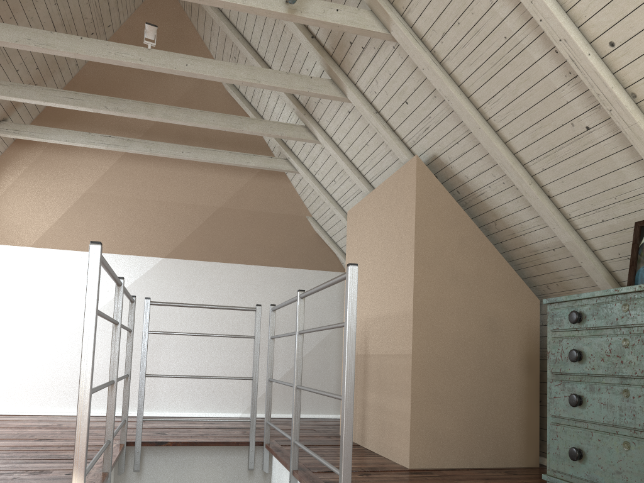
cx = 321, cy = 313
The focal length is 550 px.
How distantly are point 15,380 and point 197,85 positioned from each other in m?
2.60

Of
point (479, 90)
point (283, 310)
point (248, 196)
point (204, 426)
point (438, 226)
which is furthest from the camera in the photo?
point (283, 310)

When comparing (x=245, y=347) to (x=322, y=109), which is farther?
(x=245, y=347)

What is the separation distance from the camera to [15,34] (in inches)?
98.6

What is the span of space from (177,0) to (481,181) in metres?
2.43

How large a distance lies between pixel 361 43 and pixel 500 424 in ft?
6.41

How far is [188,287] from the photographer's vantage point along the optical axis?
461cm

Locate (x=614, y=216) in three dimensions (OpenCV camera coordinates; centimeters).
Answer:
(116, -38, 219)

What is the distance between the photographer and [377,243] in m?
3.24

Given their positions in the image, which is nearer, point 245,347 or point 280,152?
point 280,152

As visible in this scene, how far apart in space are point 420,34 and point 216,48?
6.34ft

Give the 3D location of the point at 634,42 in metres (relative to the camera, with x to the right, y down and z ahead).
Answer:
(0.93, -0.81, 1.65)

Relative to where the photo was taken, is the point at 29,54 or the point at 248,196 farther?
the point at 248,196

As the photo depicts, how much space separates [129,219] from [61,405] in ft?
5.04

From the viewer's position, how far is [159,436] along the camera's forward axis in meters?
3.38

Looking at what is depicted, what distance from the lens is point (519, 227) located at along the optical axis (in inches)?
106

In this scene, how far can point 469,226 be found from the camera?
2810mm

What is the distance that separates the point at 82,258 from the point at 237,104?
5.66ft

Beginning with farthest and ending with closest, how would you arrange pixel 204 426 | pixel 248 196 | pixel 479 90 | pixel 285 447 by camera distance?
1. pixel 248 196
2. pixel 204 426
3. pixel 285 447
4. pixel 479 90

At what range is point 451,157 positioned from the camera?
268 centimetres

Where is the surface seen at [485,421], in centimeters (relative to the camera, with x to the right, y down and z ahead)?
(82, 54, 276)

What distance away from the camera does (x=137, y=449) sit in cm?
313

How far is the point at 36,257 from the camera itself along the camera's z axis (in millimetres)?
4323
